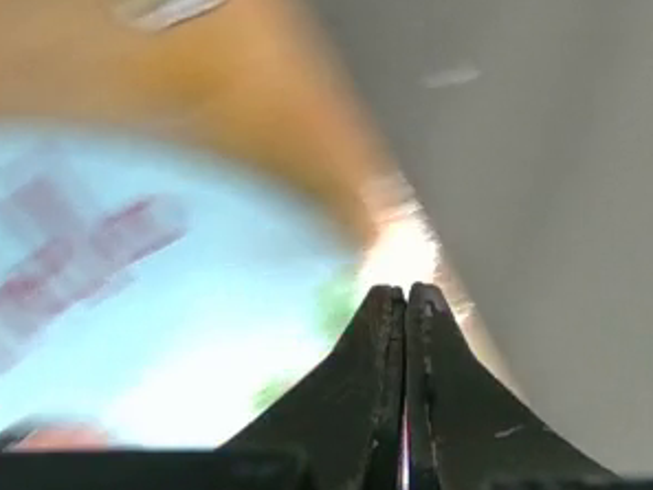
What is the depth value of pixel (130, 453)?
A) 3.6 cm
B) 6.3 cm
A
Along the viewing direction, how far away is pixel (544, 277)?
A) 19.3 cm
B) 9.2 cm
A
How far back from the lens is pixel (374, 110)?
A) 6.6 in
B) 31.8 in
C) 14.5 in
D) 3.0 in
A
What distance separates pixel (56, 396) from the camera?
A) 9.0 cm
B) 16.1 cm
B
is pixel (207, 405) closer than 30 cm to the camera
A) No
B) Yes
B
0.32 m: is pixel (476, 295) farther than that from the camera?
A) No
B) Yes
A
